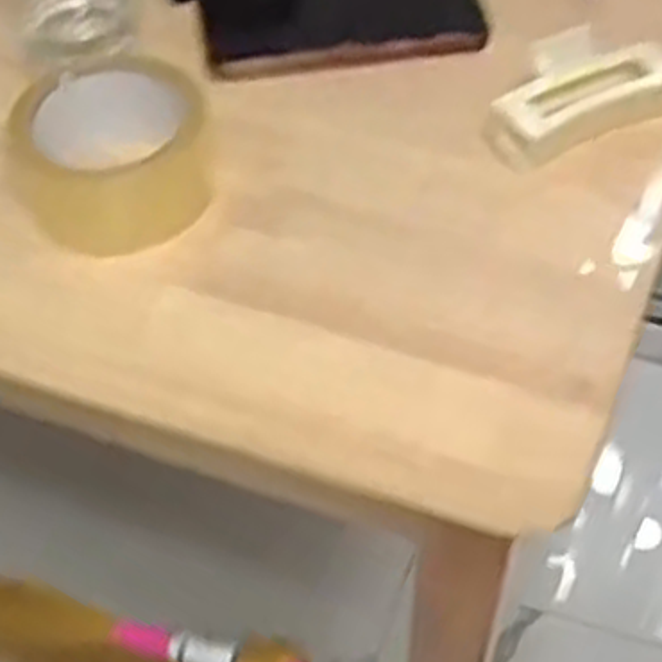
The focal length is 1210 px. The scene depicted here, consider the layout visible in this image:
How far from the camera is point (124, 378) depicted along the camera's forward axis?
566mm

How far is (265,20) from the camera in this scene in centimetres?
75.2

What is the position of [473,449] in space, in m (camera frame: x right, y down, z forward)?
(0.064, 0.054, 0.545)

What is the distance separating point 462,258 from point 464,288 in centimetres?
2.2

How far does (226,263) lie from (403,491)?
0.156 m

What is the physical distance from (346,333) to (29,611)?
423 mm

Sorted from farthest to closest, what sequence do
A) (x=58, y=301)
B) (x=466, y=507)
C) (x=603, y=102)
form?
(x=603, y=102)
(x=58, y=301)
(x=466, y=507)

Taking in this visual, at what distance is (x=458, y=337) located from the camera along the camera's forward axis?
590 mm

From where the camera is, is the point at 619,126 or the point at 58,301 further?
the point at 619,126

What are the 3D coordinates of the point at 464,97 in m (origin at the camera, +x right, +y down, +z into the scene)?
(0.075, -0.130, 0.696)

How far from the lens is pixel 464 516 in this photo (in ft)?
1.730

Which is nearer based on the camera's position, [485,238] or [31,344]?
[31,344]

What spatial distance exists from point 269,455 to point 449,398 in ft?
0.294

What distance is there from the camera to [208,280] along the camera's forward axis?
609 millimetres

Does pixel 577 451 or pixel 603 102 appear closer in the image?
pixel 577 451

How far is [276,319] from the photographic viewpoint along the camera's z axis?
591 mm

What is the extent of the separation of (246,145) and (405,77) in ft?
0.344

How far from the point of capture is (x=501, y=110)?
65.7 centimetres

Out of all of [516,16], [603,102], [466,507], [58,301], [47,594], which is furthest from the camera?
[47,594]

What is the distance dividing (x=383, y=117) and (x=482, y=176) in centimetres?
6.7

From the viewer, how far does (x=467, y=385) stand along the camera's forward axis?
572 millimetres

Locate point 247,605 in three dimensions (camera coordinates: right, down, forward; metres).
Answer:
(-0.096, 0.317, 1.376)

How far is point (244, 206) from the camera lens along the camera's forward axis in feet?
2.109
